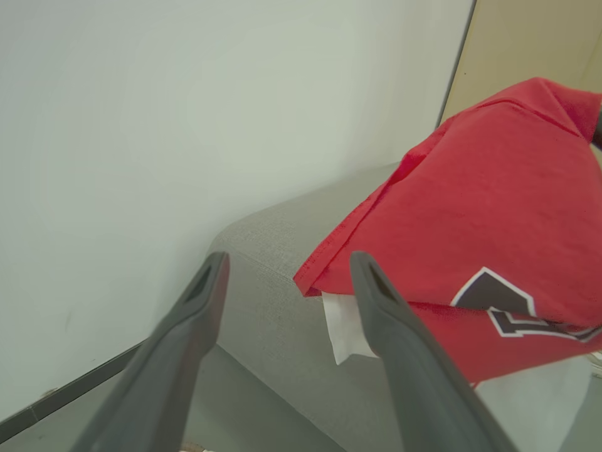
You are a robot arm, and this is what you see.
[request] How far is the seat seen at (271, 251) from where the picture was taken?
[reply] 0.496m.
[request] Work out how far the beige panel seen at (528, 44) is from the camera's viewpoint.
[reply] 1.086m.
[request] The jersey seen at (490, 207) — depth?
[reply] 0.189m.
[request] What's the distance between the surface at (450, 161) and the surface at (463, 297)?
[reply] 0.091m.
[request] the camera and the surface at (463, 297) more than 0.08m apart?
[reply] Yes.
